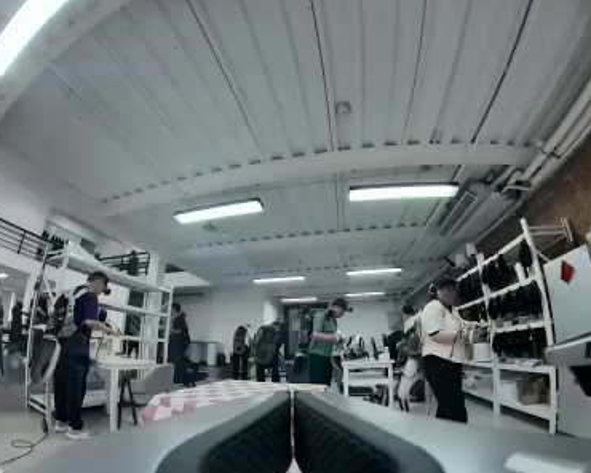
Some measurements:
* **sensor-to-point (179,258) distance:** 4.81 m
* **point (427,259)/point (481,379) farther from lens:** point (427,259)
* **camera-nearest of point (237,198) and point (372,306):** point (237,198)
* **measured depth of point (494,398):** 1.97 m
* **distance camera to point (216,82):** 1.77 m
